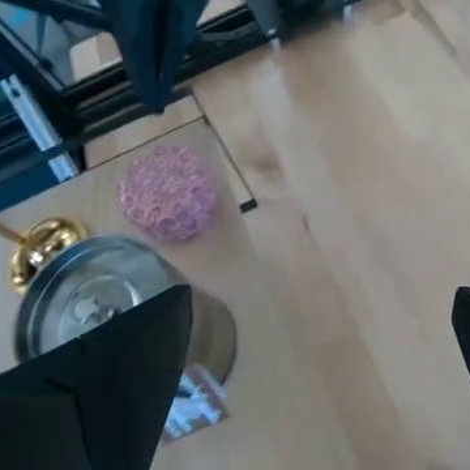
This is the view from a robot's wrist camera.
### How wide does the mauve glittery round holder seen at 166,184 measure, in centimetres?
6.0cm.

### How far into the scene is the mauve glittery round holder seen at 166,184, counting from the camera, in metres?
0.276m.

